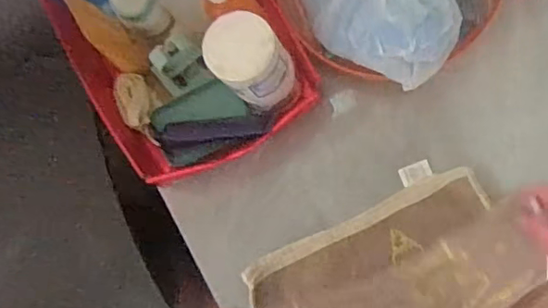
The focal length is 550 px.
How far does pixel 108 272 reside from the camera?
970 millimetres

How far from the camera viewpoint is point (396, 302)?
1.689ft

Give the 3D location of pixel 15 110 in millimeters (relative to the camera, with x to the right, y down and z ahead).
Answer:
(-393, -65, 942)

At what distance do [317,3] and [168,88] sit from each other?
223 millimetres

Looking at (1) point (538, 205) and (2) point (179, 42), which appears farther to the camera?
(2) point (179, 42)

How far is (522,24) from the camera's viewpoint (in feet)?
2.213

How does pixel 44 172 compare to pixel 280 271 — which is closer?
pixel 280 271

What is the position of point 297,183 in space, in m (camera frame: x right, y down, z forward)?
(0.033, 0.039, 0.724)

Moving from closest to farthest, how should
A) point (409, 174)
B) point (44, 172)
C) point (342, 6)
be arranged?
1. point (342, 6)
2. point (409, 174)
3. point (44, 172)

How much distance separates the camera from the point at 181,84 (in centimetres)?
74.6

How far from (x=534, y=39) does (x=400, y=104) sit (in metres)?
0.192

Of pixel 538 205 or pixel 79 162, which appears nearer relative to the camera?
pixel 538 205

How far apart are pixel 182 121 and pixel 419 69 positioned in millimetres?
292

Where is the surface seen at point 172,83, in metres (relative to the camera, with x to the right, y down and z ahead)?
(-0.123, -0.088, 0.734)

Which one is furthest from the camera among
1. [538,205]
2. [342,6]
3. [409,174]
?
[409,174]

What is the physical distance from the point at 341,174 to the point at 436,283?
243mm

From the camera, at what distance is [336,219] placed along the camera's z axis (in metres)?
0.725

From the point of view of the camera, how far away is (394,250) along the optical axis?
64.5 cm

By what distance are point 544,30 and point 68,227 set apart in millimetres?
772

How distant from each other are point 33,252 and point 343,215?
47.1cm

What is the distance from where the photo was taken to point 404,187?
2.243ft

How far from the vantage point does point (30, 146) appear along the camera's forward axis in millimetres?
973

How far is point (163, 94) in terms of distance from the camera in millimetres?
757
